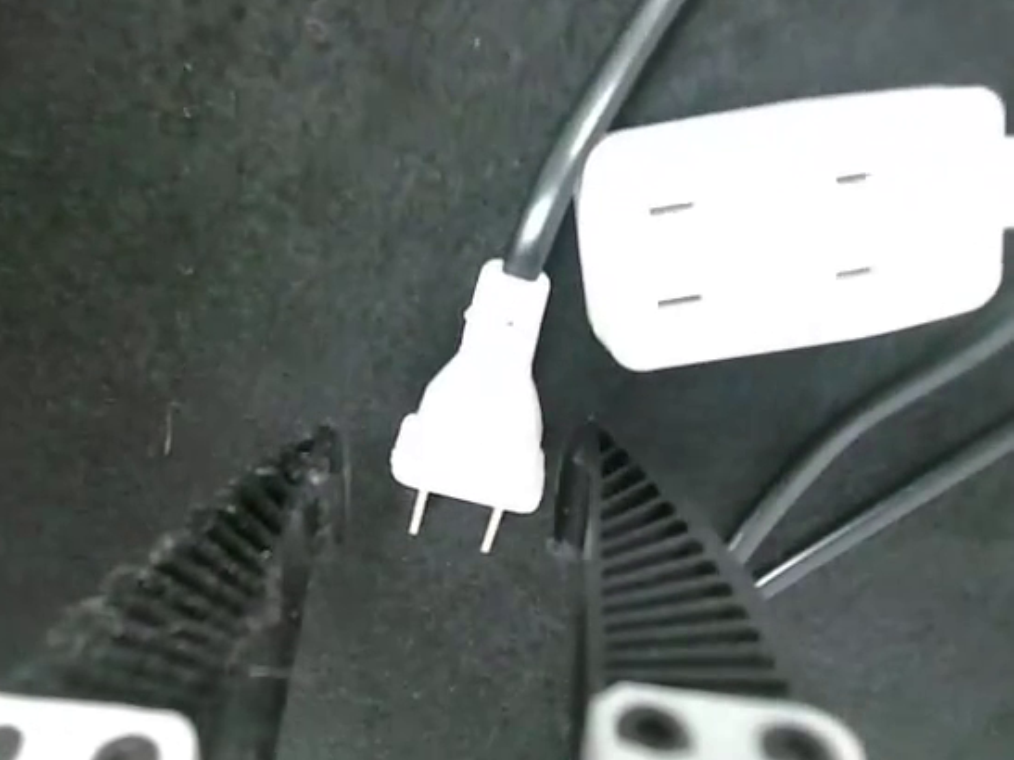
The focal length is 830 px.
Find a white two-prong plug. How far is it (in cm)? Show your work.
Position in the image: (475, 418)
Opposite edges: (460, 500), (513, 276)
Apparent size = √((513 − 460)² + (500 − 276)²) = 230 px
Physical size ≈ 3.5 cm
Depth = focal length × physical size / apparent size = 830 × 3.5 / 230 = 12.6 cm
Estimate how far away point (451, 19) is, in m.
0.107
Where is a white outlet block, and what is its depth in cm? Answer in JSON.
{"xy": [792, 223], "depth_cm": 10.0}
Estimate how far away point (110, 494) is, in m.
0.143
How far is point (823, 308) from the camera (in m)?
0.103
